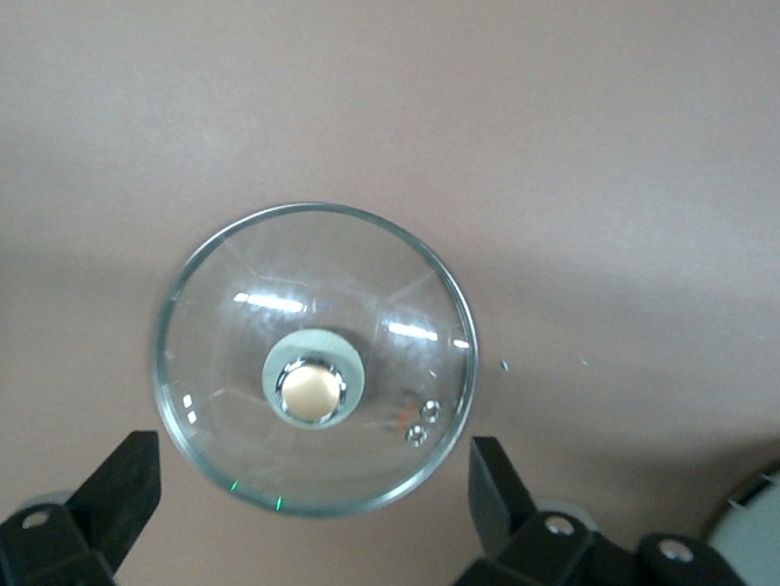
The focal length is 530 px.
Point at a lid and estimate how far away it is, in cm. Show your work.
Location: (317, 301)
Endpoints: (153, 360), (478, 360)
Span in pixels = 478 - 153 = 325 px
Real span: about 24.5 cm
Distance from the camera = focal length * real span / span in pixels = 530 * 24.5 / 325 = 40.0 cm
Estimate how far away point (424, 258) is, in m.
0.388
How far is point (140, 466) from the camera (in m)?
0.136
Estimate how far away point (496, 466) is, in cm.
13.0
